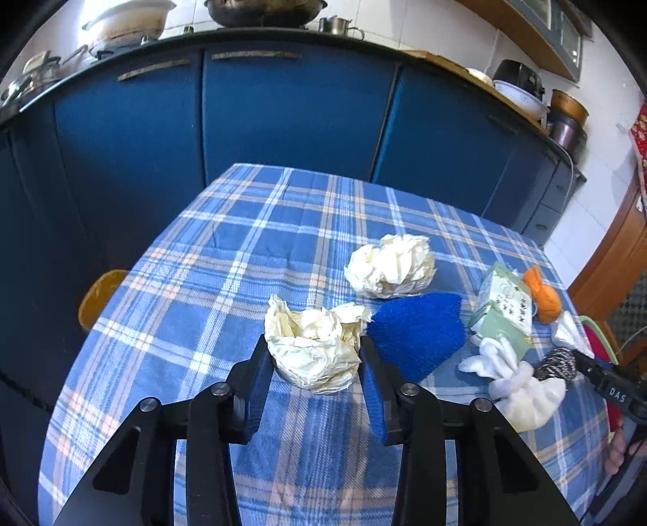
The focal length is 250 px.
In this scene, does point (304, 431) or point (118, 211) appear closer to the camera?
point (304, 431)

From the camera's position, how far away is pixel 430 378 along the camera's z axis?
15.0 centimetres

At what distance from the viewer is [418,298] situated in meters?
0.162

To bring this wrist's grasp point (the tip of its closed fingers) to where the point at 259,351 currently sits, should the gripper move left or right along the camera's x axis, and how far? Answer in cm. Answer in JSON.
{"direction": "left", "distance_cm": 2.5}

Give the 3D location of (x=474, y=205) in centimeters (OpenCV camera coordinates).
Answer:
(50.6, -23.1, 67.1)

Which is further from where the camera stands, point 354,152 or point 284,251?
point 354,152

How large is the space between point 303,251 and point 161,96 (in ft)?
1.388

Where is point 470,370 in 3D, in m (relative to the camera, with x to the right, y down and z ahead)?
(0.106, 0.065, 0.142)

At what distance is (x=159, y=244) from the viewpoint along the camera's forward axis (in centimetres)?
20.7

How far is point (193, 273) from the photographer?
0.188m

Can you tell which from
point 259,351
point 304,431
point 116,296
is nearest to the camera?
point 259,351

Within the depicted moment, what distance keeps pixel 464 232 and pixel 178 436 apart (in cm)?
36.0

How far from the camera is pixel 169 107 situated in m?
0.323

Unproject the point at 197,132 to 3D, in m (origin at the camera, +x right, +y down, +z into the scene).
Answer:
(-0.232, -0.277, 0.382)

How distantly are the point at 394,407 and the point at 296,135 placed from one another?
1.635ft

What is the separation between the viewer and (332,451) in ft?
0.372

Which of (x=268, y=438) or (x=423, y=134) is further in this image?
(x=423, y=134)

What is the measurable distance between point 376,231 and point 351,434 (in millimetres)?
200

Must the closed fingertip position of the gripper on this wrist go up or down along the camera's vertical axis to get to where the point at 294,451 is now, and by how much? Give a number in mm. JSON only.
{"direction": "down", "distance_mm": 60}

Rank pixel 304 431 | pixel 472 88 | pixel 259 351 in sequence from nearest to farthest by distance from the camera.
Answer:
pixel 259 351, pixel 304 431, pixel 472 88

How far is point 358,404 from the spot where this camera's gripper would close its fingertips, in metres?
0.049

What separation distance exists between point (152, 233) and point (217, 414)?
59.9 centimetres

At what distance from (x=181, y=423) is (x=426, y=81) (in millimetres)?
622

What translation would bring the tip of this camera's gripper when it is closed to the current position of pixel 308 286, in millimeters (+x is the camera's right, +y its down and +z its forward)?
(-7, -27, 64)

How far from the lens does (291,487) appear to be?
96mm

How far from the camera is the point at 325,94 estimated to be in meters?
0.385

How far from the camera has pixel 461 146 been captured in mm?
505
